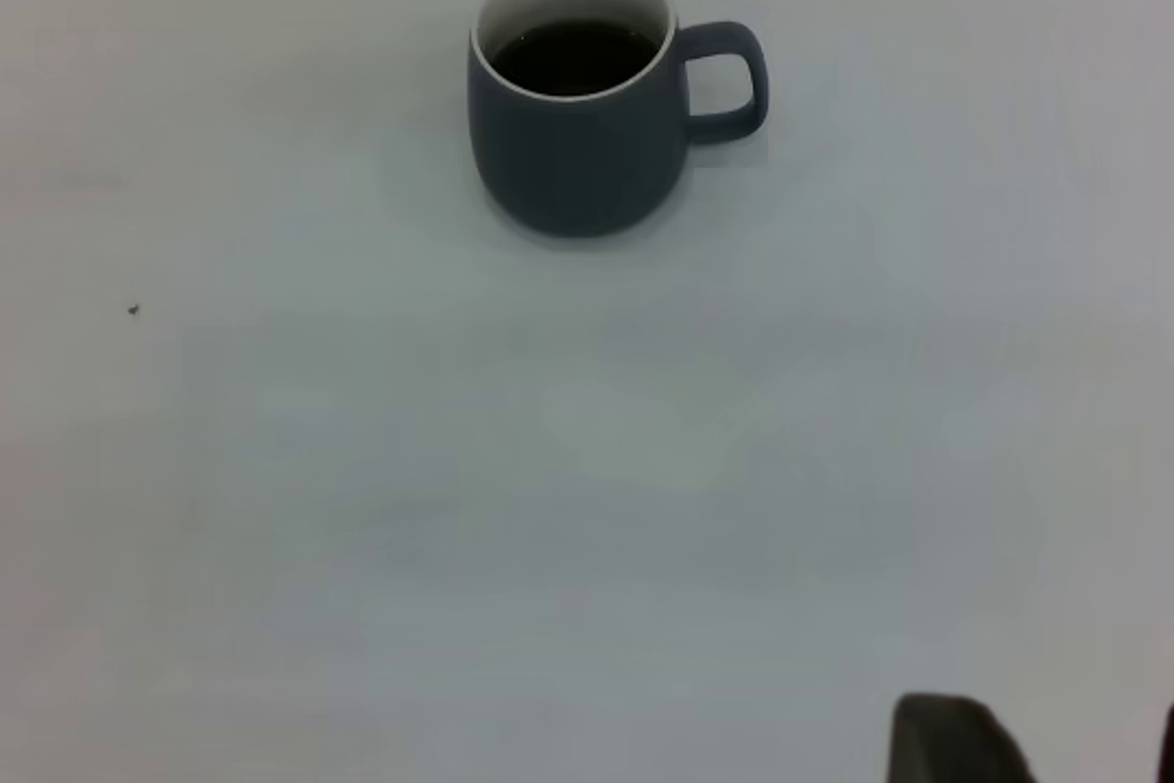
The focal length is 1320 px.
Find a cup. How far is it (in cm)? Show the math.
Pixel: (577, 140)
Opposite edges: (480, 174), (675, 20)
Apparent size = √((675 - 480)² + (174 - 20)²) = 248 px
Physical size ≈ 10.5 cm
Distance = focal length × physical size / apparent size = 1320 × 10.5 / 248 = 55.9 cm
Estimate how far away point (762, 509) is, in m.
0.52
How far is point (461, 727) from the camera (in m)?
0.48
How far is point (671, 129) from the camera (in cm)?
55.2
